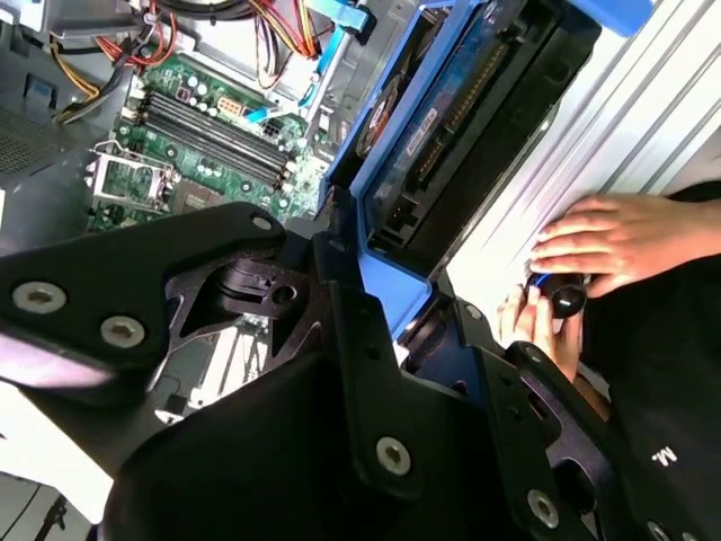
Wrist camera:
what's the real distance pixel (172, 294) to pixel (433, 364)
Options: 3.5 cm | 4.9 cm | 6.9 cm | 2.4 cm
6.9 cm
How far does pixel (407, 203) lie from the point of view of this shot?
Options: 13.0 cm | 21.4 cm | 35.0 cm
13.0 cm
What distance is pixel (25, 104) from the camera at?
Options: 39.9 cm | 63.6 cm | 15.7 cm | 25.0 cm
39.9 cm
